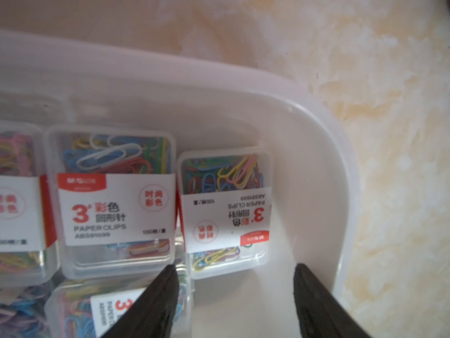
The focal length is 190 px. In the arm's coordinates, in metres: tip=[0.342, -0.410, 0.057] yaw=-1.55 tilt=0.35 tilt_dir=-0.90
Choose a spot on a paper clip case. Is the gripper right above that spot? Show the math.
Paper clip case: pixel (13, 164)
Going straight down, the gripper lands at: (226, 249)
Error right in the picture ~ -0.087 m
Error up in the picture ~ 0.055 m
Picture right, in the arm's axes = (cos(yaw), sin(yaw)) = (cos(-1.55), sin(-1.55)) = (0.021, -1.000)
Picture up, in the arm's axes = (-sin(yaw), cos(yaw)) = (1.000, 0.021)
Move = error right * picture right + error up * picture up = -0.087 * (0.021, -1.000) + 0.055 * (1.000, 0.021) = (0.053, 0.088) m
New position = tip + move = (0.342, -0.410) + (0.053, 0.088) = (0.395, -0.322) m
Length of the move = sqrt(0.053**2 + 0.088**2) = 0.103 m
Lined up (within 0.02 m)? 0.103 >= 0.02, so no
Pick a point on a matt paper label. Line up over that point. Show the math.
Matt paper label: pixel (225, 217)
Going straight down, the gripper lands at: (226, 249)
Error right in the picture ~ -0.002 m
Error up in the picture ~ 0.022 m
Picture right, in the arm's axes = (cos(yaw), sin(yaw)) = (cos(-1.55), sin(-1.55)) = (0.021, -1.000)
Picture up, in the arm's axes = (-sin(yaw), cos(yaw)) = (1.000, 0.021)
Move = error right * picture right + error up * picture up = -0.002 * (0.021, -1.000) + 0.022 * (1.000, 0.021) = (0.022, 0.002) m
New position = tip + move = (0.342, -0.410) + (0.022, 0.002) = (0.364, -0.408) m
Length of the move = sqrt(0.022**2 + 0.002**2) = 0.022 m
Lined up to begin with (within 0.02 m)? 0.022 >= 0.02, so no
